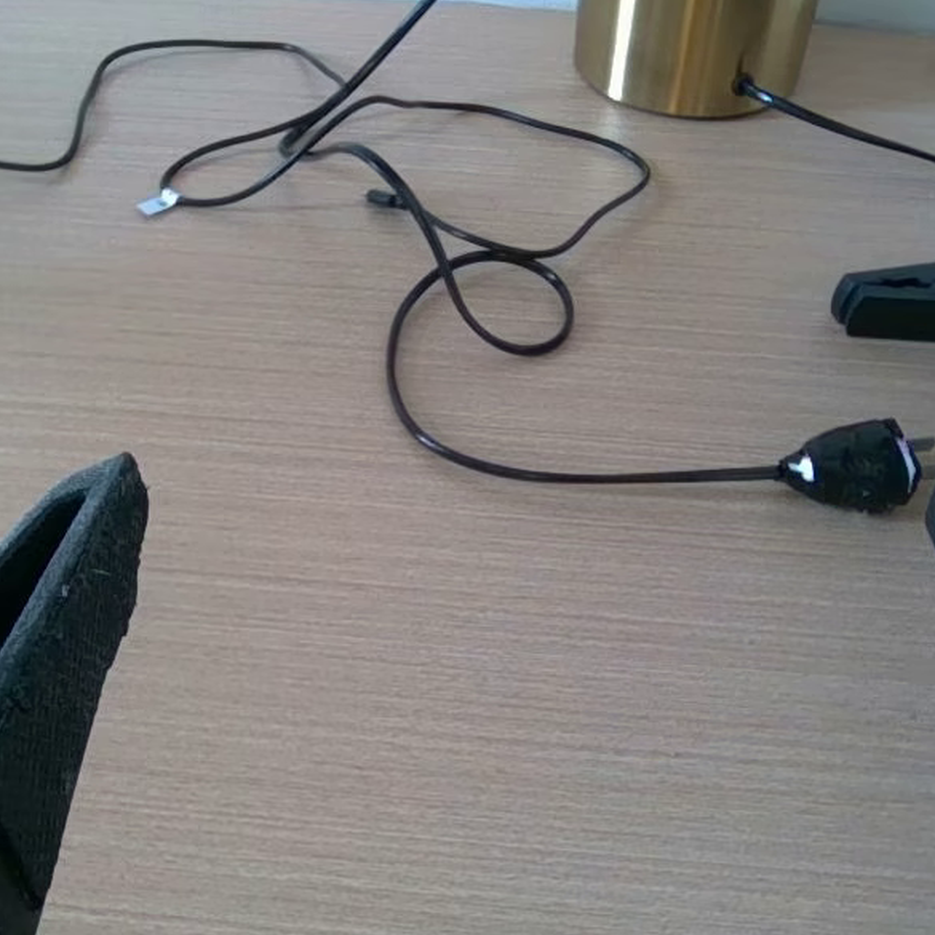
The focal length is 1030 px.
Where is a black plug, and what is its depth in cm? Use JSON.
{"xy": [855, 467], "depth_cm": 32.9}
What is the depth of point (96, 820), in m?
0.273
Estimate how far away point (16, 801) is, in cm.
8.3
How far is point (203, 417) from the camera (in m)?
0.368
